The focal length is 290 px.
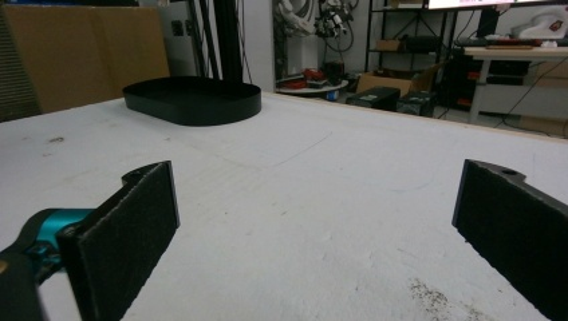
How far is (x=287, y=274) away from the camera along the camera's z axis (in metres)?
0.170

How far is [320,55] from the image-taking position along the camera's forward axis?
11.445 feet

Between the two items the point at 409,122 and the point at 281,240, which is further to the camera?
the point at 409,122

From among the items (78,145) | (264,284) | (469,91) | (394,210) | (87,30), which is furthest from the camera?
(469,91)

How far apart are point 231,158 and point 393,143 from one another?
7.18 inches

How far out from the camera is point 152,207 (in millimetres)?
77

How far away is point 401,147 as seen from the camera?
0.322 meters

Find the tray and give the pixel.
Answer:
[194,100]

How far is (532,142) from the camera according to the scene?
31.9cm

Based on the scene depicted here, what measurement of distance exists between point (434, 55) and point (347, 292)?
3.147m

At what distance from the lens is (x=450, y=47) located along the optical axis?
102.27 inches

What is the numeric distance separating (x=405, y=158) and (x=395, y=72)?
8.992ft

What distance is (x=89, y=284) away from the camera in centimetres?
5.2

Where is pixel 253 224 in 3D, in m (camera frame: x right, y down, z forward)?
(-0.022, 0.047, 0.213)

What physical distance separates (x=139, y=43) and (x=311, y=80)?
171.9 centimetres

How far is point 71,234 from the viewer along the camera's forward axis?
0.164 feet

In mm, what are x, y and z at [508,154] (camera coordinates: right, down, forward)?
(230, -6, 296)

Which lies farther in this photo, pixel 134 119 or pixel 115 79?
pixel 115 79
